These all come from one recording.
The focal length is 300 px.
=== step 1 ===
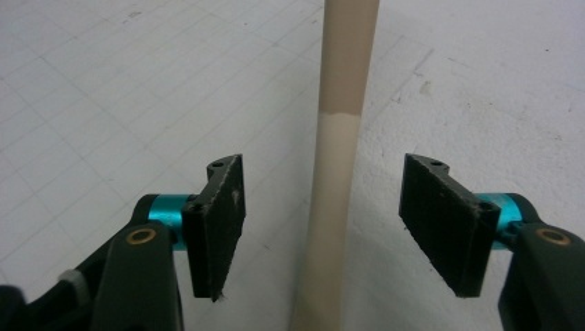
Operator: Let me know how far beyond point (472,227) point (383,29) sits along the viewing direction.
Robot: 11.7 centimetres.
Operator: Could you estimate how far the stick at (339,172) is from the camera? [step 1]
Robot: 12.7 centimetres.
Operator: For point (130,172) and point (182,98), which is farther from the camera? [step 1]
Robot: Point (182,98).
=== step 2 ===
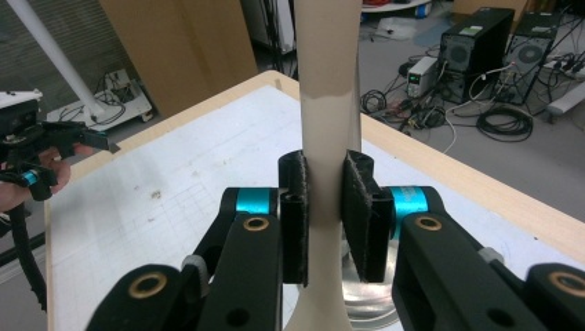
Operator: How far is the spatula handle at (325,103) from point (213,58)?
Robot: 206.1 centimetres.
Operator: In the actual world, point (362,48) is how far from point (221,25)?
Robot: 109.3 centimetres.
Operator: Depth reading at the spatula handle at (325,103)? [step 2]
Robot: 8.7 centimetres.
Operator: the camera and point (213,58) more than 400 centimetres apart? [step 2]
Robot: No.
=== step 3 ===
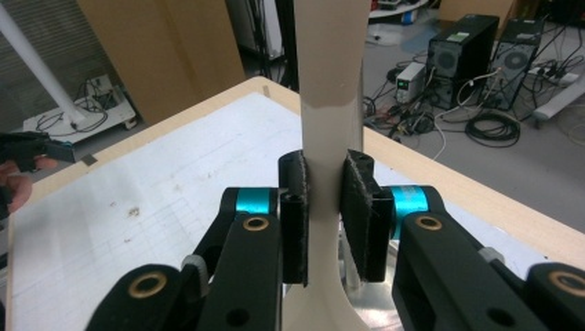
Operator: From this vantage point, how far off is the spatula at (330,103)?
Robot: 8.7 centimetres.
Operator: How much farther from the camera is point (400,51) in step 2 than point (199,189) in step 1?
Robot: 205.9 centimetres.
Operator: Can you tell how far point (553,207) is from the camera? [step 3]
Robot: 108.6 centimetres.
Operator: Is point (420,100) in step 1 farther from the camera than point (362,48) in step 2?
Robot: No.
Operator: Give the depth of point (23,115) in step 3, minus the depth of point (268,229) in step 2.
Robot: 207.0 centimetres.
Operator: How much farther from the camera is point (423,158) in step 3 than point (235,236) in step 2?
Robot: 40.0 centimetres.
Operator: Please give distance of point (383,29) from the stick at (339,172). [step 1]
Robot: 10.7 centimetres.
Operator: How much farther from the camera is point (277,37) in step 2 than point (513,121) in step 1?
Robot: 127.8 centimetres.
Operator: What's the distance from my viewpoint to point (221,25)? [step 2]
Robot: 187.3 centimetres.
